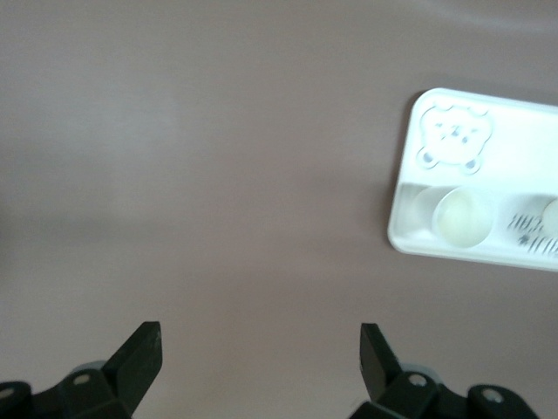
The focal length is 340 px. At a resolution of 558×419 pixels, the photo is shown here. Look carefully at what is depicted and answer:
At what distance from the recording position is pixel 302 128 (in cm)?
44.7

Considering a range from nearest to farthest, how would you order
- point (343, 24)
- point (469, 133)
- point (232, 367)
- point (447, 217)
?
point (447, 217) < point (343, 24) < point (469, 133) < point (232, 367)

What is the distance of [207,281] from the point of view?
47.7 centimetres

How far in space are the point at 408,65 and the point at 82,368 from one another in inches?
18.51

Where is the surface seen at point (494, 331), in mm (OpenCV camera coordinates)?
(327, 181, 515)

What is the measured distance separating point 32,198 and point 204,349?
0.31 m

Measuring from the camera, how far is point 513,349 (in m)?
0.52

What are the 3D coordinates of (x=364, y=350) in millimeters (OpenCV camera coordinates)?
(35, 57, 141)

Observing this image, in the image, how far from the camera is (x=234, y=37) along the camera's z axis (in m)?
0.42

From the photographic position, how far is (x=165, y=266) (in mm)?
470

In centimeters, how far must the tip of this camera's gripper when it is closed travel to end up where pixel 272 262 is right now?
31.3

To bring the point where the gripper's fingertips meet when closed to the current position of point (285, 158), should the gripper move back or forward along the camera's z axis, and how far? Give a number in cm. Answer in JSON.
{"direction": "forward", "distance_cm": 28.8}

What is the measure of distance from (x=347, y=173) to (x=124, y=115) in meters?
0.30

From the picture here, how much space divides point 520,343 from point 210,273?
1.603 feet

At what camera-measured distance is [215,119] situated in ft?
1.44

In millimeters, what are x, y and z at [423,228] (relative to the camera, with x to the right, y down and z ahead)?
(197, 21, 468)

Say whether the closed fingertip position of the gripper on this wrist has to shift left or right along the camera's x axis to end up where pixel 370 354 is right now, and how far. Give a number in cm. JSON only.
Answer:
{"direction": "right", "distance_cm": 4.5}

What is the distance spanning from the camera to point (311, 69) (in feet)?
1.42

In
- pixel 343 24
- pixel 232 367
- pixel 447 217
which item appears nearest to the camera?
pixel 447 217

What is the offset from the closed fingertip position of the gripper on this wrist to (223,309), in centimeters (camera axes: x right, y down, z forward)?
(-7.3, 7.6, 32.1)

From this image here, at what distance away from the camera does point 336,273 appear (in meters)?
0.48

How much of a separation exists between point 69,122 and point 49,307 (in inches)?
10.19

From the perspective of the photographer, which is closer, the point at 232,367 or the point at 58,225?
the point at 58,225

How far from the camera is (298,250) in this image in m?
0.48

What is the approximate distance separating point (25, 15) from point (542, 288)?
0.79 meters

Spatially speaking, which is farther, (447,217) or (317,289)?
(317,289)

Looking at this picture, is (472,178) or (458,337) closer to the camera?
(472,178)
